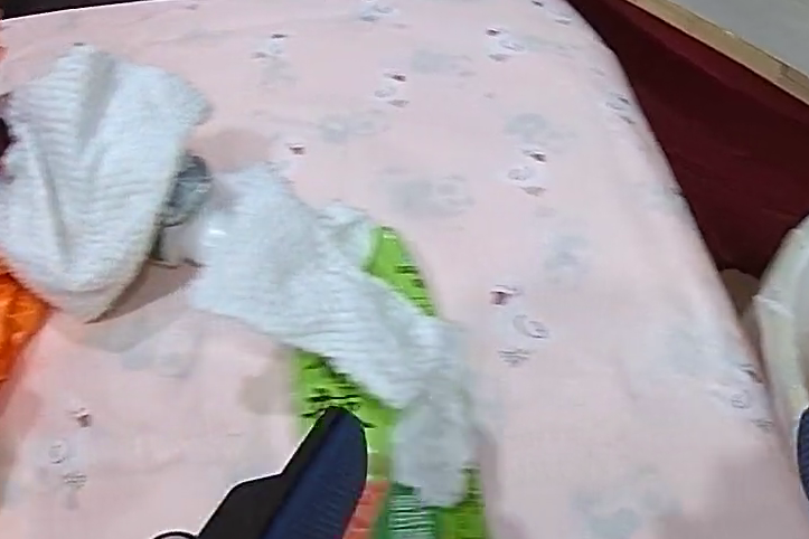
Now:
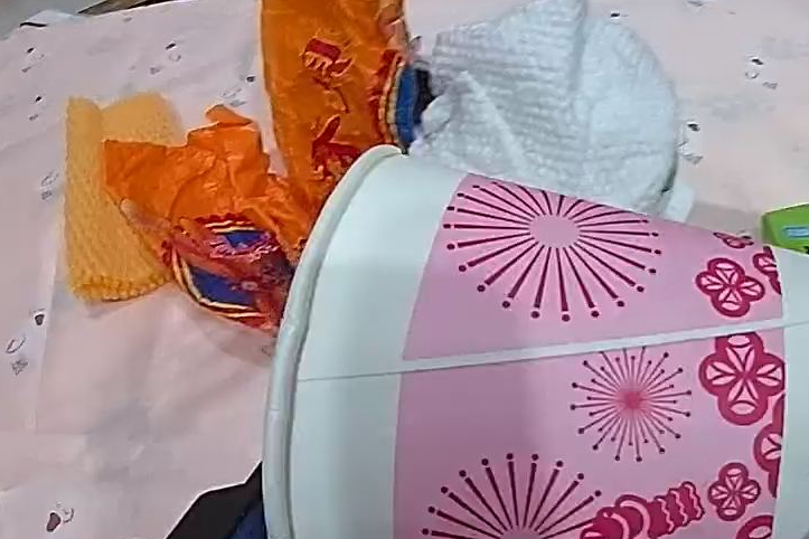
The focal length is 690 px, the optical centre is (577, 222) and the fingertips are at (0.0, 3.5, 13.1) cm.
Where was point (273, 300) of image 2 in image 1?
out of view
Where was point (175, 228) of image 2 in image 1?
out of view
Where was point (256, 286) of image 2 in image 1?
out of view
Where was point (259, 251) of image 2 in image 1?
out of view
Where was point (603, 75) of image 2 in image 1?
[121, 120]
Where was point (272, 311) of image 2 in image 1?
out of view
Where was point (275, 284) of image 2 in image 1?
out of view
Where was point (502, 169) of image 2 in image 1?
[36, 208]
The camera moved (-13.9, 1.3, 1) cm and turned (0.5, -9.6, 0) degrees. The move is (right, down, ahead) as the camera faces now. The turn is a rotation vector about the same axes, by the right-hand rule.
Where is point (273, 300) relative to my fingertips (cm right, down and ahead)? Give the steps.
Same point in image 1: out of view, so can't triangulate
Depth ≈ 21.7 cm
Right of the camera ≈ -10.3 cm
Down from the camera ≈ 2.6 cm
From the fingertips = (right, down, depth) - fingertips = (-10.3, 2.6, 21.7) - (0.0, 3.5, 13.1) = (-10.3, -0.9, 8.6) cm
Between the fingers? no
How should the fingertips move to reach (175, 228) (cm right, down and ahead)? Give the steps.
Same point in image 1: out of view, so can't triangulate
Depth ≈ 21.7 cm
Right of the camera ≈ -14.4 cm
Down from the camera ≈ 0.2 cm
From the fingertips = (right, down, depth) - fingertips = (-14.4, 0.2, 21.7) - (0.0, 3.5, 13.1) = (-14.4, -3.3, 8.6) cm
Between the fingers? no
